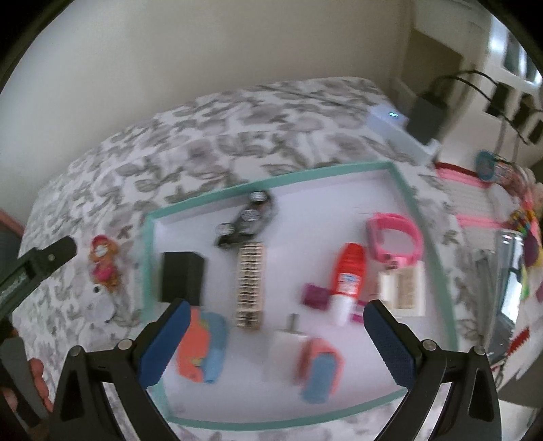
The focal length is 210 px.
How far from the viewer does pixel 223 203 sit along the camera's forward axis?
0.225 metres

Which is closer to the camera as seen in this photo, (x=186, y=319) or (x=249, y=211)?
(x=186, y=319)

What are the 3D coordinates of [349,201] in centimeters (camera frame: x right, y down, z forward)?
(8.1, -4.2, 21.7)

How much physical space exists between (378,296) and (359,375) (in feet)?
0.258

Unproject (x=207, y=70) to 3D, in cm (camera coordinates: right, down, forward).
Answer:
(-14.8, -37.1, 32.9)

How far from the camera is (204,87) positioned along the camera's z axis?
0.367 meters

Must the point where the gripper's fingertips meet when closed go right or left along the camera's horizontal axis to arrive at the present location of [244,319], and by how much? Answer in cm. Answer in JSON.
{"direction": "left", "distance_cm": 2.8}

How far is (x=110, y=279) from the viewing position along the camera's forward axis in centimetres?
21.3

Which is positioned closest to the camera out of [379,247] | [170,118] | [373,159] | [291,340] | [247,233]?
[291,340]

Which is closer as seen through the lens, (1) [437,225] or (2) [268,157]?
(1) [437,225]

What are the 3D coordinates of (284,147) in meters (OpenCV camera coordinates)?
(0.012, -0.122, 0.261)

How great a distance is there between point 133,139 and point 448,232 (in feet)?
1.909

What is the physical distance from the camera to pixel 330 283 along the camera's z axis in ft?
0.619

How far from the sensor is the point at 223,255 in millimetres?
211

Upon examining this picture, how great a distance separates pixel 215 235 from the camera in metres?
0.222

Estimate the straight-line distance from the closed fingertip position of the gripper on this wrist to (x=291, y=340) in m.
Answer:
0.038

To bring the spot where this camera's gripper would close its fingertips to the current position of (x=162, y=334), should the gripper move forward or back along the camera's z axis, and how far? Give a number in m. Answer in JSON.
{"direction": "back", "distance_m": 0.056}

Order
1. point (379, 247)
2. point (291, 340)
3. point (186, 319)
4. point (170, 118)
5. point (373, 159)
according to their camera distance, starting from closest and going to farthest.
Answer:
point (186, 319), point (291, 340), point (379, 247), point (373, 159), point (170, 118)

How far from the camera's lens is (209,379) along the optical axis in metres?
0.151

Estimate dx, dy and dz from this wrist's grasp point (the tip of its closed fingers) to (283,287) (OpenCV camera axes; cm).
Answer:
(0.7, 0.9, 6.3)

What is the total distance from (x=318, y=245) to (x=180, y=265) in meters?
0.136

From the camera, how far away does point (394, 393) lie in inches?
5.12

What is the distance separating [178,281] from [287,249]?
0.110m

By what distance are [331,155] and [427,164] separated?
0.485 ft

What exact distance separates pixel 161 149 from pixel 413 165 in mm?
402

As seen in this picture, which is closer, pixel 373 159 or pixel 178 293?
pixel 178 293

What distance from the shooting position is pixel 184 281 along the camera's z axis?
17.7cm
